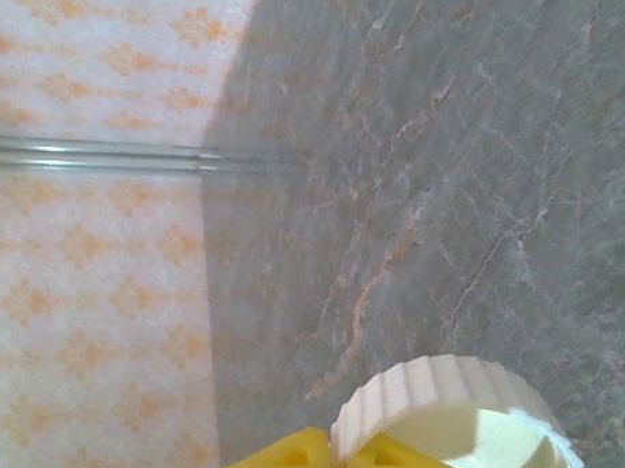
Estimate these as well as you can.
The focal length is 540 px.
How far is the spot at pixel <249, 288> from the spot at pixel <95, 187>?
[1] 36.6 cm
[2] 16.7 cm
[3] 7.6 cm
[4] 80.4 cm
[1]

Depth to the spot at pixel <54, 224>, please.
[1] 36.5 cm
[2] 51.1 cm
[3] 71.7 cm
[3]

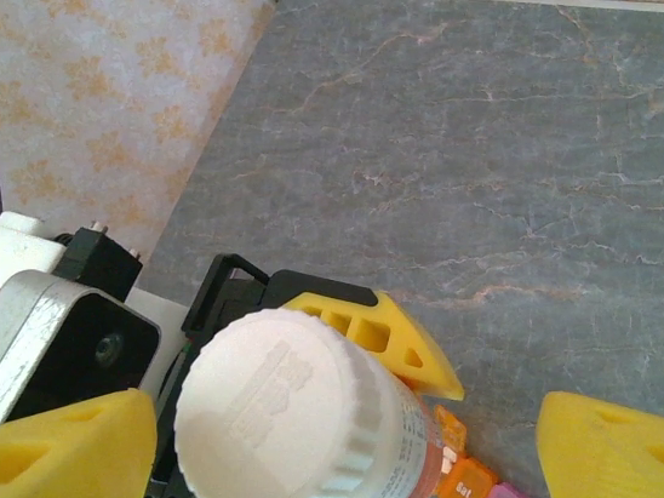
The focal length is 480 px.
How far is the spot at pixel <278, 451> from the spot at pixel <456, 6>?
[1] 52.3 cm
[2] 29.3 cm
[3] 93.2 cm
[1]

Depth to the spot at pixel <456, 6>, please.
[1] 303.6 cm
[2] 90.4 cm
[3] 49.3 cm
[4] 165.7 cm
[3]

